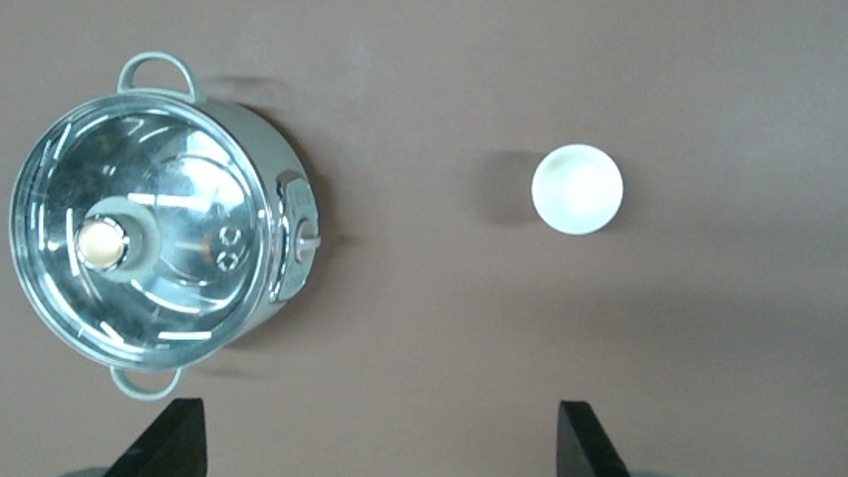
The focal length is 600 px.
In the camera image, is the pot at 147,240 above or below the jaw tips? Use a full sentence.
In the camera image, the pot at 147,240 is above the jaw tips.
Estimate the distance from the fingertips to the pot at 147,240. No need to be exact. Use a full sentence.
The straight-line distance between the gripper tips and the pot at 147,240 is 379 millimetres.
